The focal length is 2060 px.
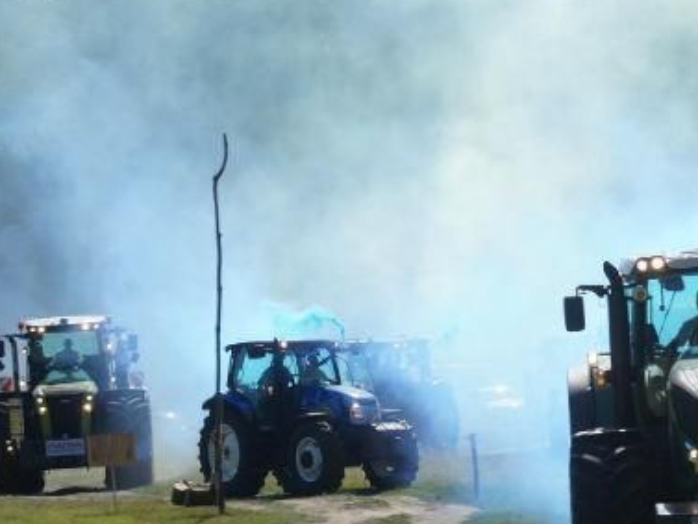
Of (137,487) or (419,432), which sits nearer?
(137,487)

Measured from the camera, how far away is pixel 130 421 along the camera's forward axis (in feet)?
130

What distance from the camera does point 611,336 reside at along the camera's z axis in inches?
679

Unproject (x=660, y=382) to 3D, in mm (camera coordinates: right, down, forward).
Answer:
(2610, 1012, 17158)

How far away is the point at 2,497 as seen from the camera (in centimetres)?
3827

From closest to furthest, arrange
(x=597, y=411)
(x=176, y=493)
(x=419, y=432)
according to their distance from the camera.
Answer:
(x=597, y=411), (x=176, y=493), (x=419, y=432)

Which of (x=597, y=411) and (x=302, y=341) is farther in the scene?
(x=302, y=341)

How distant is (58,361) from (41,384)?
0.72m

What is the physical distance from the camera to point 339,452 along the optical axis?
3500 cm

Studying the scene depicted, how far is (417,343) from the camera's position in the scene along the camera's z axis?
50.6 metres

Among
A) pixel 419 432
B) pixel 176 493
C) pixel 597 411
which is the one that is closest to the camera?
pixel 597 411

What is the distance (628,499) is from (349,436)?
19.7 metres

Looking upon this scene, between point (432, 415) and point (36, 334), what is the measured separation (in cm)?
1289

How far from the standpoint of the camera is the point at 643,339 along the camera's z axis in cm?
1760

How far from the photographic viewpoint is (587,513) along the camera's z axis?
631 inches

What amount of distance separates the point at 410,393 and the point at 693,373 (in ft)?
110

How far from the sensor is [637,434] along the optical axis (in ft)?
53.8

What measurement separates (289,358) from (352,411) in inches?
64.1

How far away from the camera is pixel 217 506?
3242 centimetres

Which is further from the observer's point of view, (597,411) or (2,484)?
(2,484)

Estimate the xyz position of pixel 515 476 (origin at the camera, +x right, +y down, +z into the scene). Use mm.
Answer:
(2957, 3815, 36430)

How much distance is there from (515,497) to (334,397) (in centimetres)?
488

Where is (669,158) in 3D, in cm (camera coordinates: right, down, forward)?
(919, -298, 5862)
